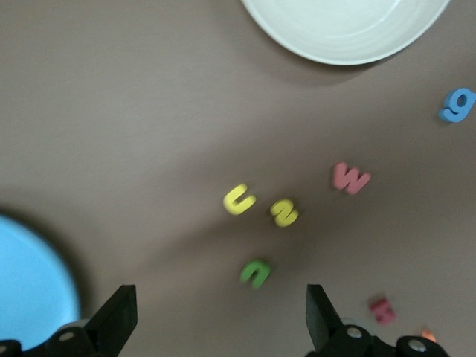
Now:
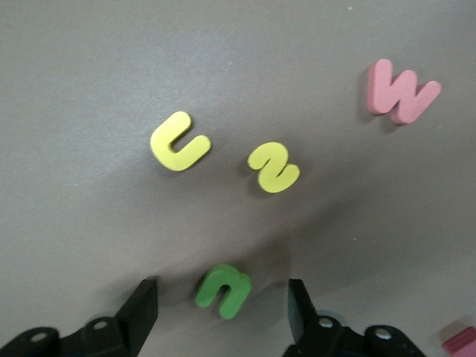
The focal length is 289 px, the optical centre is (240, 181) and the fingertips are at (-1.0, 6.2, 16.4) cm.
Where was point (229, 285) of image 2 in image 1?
[257, 271]
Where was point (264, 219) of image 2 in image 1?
[277, 238]
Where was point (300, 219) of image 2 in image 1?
[296, 239]
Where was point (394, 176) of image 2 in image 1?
[346, 218]
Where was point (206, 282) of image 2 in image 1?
[245, 270]
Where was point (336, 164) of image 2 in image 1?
[316, 211]
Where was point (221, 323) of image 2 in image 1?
[251, 291]
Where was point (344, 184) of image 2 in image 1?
[320, 221]
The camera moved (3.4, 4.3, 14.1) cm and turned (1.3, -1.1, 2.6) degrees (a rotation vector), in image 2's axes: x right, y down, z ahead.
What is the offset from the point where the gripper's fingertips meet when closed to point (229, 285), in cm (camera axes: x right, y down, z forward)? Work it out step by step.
In image 1: (257, 271)
Lens distortion: small
Without the rotation = (257, 271) rotated by (-1.3, 1.1, -2.6) degrees = (267, 277)
Parallax in x = 267 − 229 = 38 px
Pixels from centre = 267 − 240 = 27 px
Depth = (focal length × move right − pixels from centre × move ahead) / parallax = (289 × 3.4 − 27 × 14.1) / 38 = (982.6 − 380.7) / 38 = 601.9 / 38 = 15.8 cm
Right of the camera = (x − centre x) × depth / focal length = (229 − 240) × 15.8 / 289 = -0.6 cm
Down from the camera = (y − centre y) × depth / focal length = (285 − 181) × 15.8 / 289 = 5.7 cm
From the fingertips = (right, down, depth) − fingertips = (-0.6, 5.7, 15.8) − (-1.0, 6.2, 16.4) = (0.4, -0.5, -0.6) cm
Would the fingertips close on that exact spot? yes
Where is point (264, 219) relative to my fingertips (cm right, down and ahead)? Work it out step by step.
In image 1: (277, 238)
Lens distortion: small
Without the rotation = (277, 238) rotated by (-1.3, 1.1, -2.6) degrees = (286, 243)
Parallax in y = 243 − 219 = 24 px
Pixels from centre = 243 − 181 = 62 px
Depth = (focal length × move down − pixels from centre × move ahead) / parallax = (289 × 4.3 − 62 × 14.1) / 24 = (1242.7 − 874.2) / 24 = 368.5 / 24 = 15.4 cm
Right of the camera = (x − centre x) × depth / focal length = (264 − 240) × 15.4 / 289 = 1.3 cm
Down from the camera = (y − centre y) × depth / focal length = (219 − 181) × 15.4 / 289 = 2.0 cm
From the fingertips = (right, down, depth) − fingertips = (1.3, 2.0, 15.4) − (-1.0, 6.2, 16.4) = (2.3, -4.2, -1.0) cm
Would the fingertips close on that exact spot? no
